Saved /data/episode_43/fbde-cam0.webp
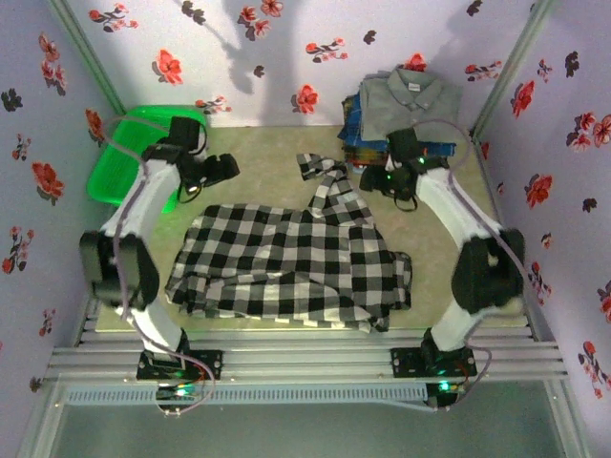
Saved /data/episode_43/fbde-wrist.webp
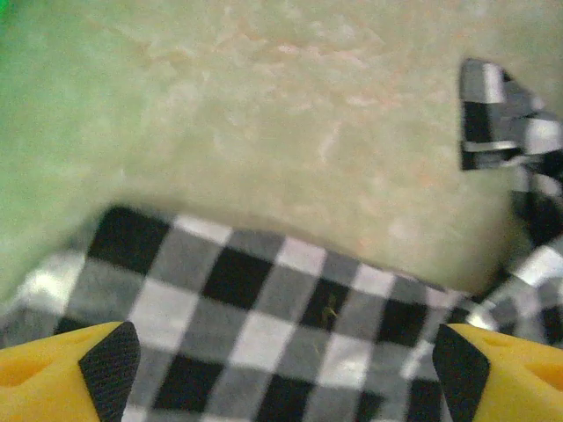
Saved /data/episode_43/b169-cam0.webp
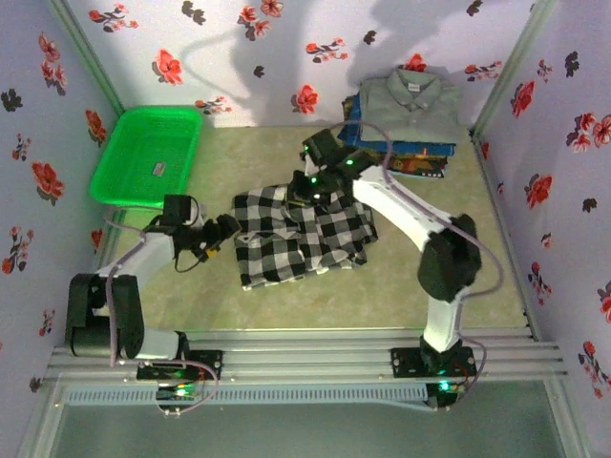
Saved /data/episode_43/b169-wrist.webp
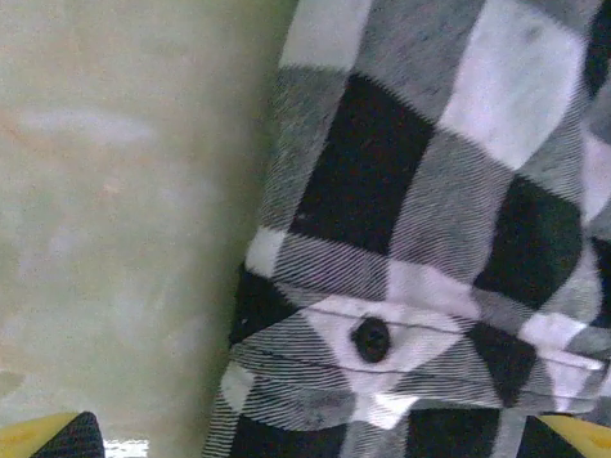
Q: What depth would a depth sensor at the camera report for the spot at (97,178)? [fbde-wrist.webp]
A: 23 cm
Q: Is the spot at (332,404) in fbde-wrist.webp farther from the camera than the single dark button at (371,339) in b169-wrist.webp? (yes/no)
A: yes
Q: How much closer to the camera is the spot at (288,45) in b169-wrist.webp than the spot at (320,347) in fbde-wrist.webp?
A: 14 cm
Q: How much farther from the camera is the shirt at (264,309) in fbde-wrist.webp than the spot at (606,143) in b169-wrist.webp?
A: 6 cm
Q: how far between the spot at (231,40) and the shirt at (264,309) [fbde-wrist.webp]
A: 20 cm
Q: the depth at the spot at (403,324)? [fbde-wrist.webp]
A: 29 cm
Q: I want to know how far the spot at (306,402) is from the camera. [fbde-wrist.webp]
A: 26 cm
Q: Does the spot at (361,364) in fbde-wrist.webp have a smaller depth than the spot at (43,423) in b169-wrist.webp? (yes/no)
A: no
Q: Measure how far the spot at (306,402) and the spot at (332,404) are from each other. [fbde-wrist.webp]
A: 2 cm
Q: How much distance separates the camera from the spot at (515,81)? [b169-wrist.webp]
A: 15 cm
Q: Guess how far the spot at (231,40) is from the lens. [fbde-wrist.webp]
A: 26 cm
